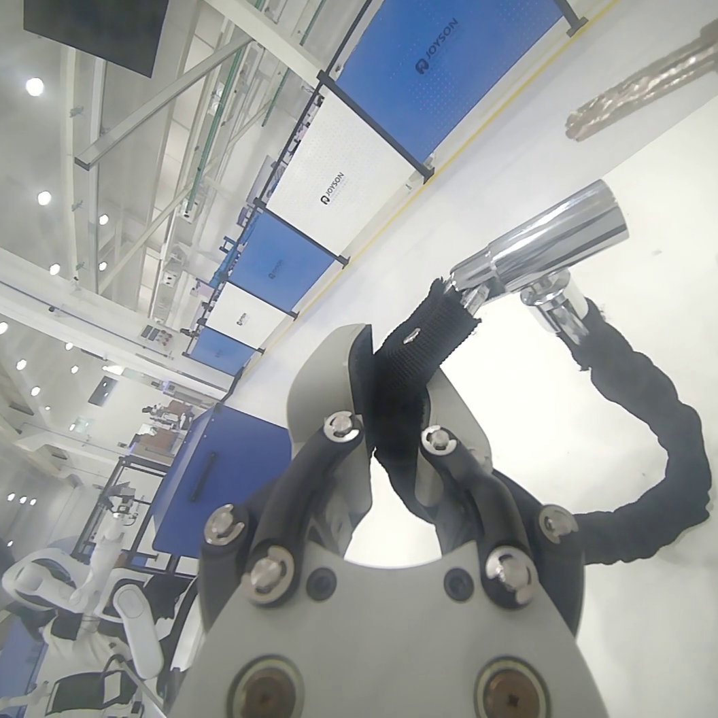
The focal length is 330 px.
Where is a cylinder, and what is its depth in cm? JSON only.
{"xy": [587, 223], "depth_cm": 7.7}
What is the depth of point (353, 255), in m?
3.947
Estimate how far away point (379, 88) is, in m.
2.501
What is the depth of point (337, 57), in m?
2.376
